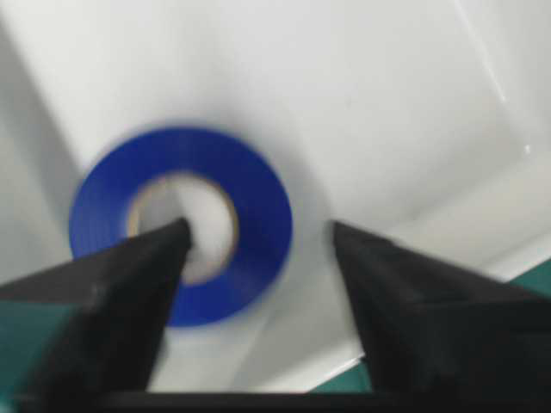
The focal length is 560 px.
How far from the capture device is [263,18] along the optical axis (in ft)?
0.705

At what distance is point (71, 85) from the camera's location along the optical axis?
0.685 ft

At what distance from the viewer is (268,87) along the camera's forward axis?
21.5cm

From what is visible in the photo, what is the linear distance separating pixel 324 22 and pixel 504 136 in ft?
0.279

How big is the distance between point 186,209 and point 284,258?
1.52 inches

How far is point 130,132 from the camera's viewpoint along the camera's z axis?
0.690 ft

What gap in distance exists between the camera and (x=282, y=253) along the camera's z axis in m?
0.198

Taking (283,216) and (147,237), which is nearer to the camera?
(147,237)

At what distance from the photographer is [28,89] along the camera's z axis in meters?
0.207

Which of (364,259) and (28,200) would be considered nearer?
(364,259)

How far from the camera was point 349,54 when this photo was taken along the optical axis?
219 millimetres

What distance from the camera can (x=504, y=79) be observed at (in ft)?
0.735

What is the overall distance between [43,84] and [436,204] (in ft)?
0.515

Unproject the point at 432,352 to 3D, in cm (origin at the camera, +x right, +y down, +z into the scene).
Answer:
(2.5, 2.1, 8.6)

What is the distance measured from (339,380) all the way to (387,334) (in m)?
0.099

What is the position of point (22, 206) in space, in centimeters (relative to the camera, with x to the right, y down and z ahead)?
(-9.2, -0.3, 20.7)

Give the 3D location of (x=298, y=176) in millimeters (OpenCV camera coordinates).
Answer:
(10, -15, 216)

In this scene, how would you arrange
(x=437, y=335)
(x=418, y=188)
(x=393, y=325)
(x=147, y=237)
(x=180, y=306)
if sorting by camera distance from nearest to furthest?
(x=437, y=335) → (x=393, y=325) → (x=147, y=237) → (x=180, y=306) → (x=418, y=188)

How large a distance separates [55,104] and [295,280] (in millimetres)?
112

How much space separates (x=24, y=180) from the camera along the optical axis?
0.681 ft

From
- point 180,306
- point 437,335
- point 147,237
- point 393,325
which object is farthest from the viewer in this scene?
point 180,306

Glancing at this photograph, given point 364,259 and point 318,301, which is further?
point 318,301

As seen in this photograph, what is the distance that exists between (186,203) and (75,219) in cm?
3.8
